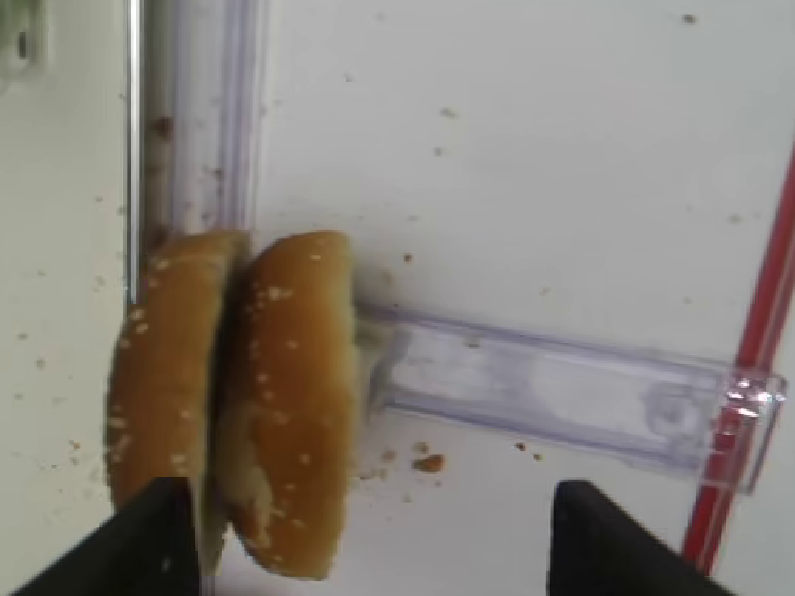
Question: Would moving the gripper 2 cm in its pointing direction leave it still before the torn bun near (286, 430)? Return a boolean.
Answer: true

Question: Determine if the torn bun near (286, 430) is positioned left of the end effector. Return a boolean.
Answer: true

